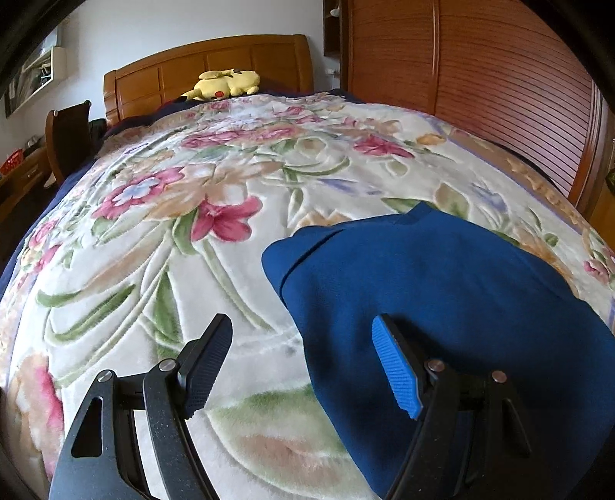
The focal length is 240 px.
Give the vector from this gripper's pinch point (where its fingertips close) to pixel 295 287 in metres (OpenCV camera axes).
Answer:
(-0.003, -0.018, 0.005)

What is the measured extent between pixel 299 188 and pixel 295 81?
1.448 m

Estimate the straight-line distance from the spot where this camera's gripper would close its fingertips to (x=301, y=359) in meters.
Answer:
0.039

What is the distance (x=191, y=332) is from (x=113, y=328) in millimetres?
86

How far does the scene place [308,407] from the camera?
0.126 meters

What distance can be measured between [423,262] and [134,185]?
512mm

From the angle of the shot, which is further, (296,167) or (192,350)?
(296,167)

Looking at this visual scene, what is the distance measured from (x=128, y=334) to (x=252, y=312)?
0.378ft

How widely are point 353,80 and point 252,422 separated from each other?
1548 mm

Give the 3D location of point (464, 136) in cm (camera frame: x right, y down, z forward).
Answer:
(44.1, -33.0, 46.4)

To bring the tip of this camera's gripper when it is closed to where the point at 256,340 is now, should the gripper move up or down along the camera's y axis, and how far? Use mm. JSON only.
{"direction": "down", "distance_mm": 24}

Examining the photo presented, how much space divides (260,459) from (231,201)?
288 mm

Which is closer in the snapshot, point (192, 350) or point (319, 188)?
point (192, 350)

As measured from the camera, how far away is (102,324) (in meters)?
0.161

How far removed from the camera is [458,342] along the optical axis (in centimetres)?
9.1

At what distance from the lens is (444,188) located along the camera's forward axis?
32.0 centimetres

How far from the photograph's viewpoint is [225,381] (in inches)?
5.46

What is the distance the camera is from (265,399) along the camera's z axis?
0.131 m

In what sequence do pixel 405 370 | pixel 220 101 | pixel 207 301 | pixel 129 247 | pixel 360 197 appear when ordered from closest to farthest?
pixel 405 370 < pixel 207 301 < pixel 129 247 < pixel 360 197 < pixel 220 101

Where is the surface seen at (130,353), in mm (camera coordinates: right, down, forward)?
(-139, 77, 146)

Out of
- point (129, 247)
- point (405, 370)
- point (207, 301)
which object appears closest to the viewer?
point (405, 370)

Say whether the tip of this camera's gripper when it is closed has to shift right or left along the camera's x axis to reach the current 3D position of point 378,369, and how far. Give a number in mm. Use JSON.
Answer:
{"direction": "right", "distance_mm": 36}

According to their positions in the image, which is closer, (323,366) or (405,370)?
(405,370)

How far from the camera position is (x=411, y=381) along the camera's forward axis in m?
0.063

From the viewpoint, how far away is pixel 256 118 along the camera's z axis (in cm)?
80.6

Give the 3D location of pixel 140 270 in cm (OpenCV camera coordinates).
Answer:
(-17.1, 1.3, 21.3)

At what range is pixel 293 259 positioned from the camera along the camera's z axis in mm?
145
